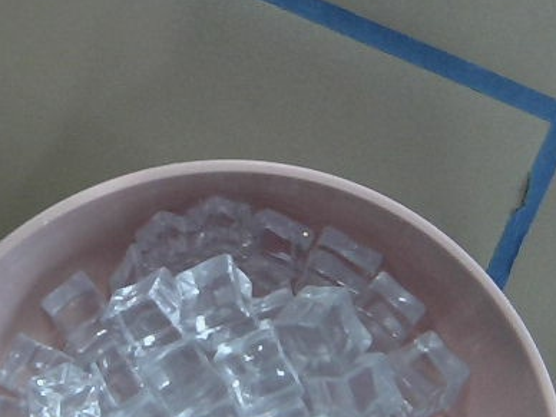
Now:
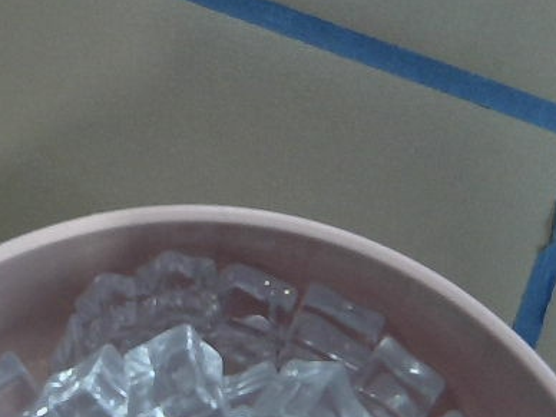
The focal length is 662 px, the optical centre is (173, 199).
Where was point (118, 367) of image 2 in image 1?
[171, 285]
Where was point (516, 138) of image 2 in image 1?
[501, 118]
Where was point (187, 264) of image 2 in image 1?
[229, 207]
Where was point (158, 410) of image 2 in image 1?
[200, 319]
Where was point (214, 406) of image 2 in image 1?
[247, 315]
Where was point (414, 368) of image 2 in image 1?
[402, 297]
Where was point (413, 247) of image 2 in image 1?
[408, 204]
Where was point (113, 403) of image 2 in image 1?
[170, 310]
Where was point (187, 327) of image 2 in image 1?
[227, 256]
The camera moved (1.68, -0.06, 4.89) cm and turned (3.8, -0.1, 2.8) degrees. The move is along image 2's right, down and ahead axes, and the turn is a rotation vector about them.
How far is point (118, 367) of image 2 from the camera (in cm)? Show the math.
Same point in image 1: (171, 285)
Lens distortion: small
With the camera's turn undone = (171, 285) rotated by (-3.8, 0.1, -2.8) degrees = (177, 330)
Parallax in x = 177 − 118 = 59 px
Pixels from centre = 177 − 173 = 4 px
Depth = (focal length × move right − pixels from centre × move ahead) / parallax = (662 × 1.68 − 4 × 4.89) / 59 = (1112.16 − 19.56) / 59 = 1092.6 / 59 = 18.5 cm
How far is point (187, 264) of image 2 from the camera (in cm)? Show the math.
Same point in image 1: (229, 207)
Lens distortion: small
With the camera's turn undone = (229, 207) rotated by (-3.8, 0.1, -2.8) degrees = (232, 248)
Parallax in x = 232 − 187 = 45 px
Pixels from centre = 232 − 173 = 59 px
Depth = (focal length × move right − pixels from centre × move ahead) / parallax = (662 × 1.68 − 59 × 4.89) / 45 = (1112.16 − 288.51) / 45 = 823.65 / 45 = 18.3 cm
